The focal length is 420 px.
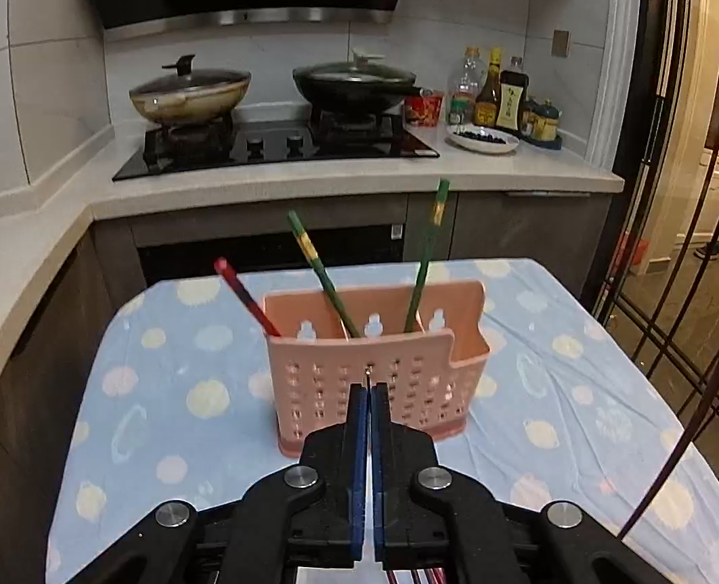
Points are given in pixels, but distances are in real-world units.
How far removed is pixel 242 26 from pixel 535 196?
976 mm

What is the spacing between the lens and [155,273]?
0.835m

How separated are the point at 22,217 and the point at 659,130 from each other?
1518 mm

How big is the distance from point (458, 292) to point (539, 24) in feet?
4.335

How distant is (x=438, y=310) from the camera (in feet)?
1.200

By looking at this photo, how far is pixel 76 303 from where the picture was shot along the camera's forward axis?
0.639 m

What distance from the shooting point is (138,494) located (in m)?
0.304

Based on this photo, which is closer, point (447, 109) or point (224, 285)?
point (224, 285)

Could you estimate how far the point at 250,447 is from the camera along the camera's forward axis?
1.190 ft

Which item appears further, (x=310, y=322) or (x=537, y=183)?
(x=537, y=183)

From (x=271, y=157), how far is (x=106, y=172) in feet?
1.335

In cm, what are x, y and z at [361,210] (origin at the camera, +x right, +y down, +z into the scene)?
(0.5, -17.1, 86.5)

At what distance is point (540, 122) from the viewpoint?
110.9 centimetres

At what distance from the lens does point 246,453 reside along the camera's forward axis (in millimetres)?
357

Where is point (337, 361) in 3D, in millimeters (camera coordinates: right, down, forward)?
(-16, 49, 294)

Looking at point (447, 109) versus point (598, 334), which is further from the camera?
point (447, 109)

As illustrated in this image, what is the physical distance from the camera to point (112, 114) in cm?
108.6
